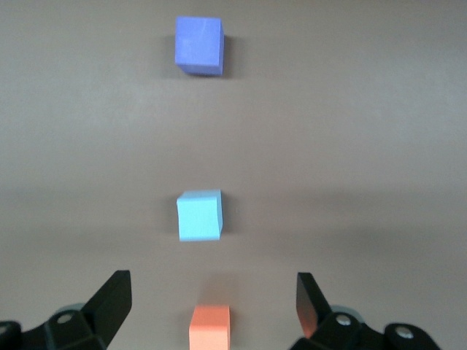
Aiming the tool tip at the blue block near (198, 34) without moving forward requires 3.5 cm to the left and 21.9 cm up.
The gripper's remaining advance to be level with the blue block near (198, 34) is 22.9 cm.
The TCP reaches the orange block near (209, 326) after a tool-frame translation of 2.7 cm to the left, 20.9 cm down and 25.8 cm forward.
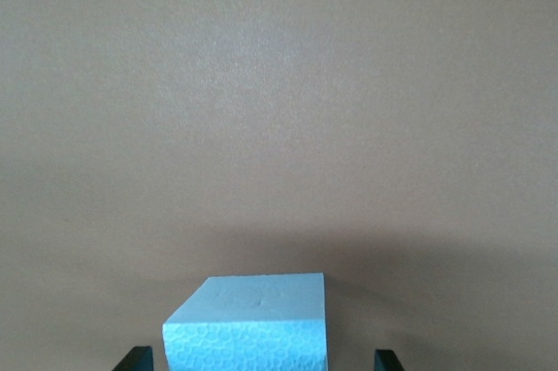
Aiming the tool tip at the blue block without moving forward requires 0.6 cm to the left and 2.2 cm up.
